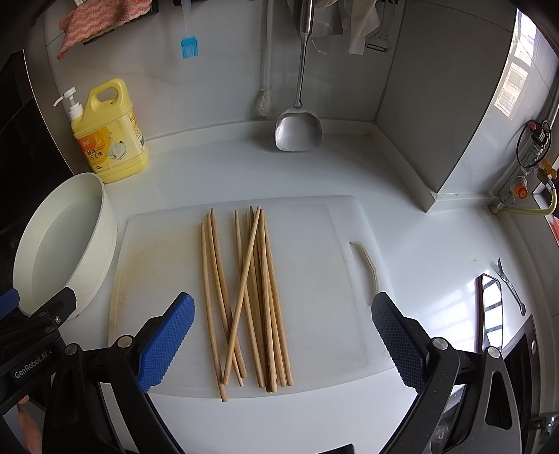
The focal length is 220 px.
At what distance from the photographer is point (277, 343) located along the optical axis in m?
0.218

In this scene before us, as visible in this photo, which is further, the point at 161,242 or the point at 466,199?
the point at 466,199

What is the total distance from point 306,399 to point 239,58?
54.6cm

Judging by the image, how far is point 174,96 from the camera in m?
0.362

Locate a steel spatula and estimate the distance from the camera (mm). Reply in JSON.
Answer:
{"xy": [298, 127], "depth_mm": 400}

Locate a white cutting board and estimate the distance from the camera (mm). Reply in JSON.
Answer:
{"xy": [318, 281], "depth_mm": 270}

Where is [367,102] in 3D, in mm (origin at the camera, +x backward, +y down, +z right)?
(-449, -308, 212)

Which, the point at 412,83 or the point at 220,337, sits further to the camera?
the point at 412,83

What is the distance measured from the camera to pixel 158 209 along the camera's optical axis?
0.343 metres

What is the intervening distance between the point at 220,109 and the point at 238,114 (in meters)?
0.041

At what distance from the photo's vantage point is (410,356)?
2.49 inches

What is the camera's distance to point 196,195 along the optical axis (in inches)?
14.26

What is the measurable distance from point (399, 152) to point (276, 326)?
431 millimetres

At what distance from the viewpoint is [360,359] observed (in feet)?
0.697

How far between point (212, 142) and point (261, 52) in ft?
0.749

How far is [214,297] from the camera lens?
0.251 meters

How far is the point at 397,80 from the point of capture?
365 millimetres

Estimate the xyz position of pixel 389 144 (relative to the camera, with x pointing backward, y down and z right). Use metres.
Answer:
(-0.443, -0.195, 0.254)

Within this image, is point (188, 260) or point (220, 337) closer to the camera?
point (220, 337)
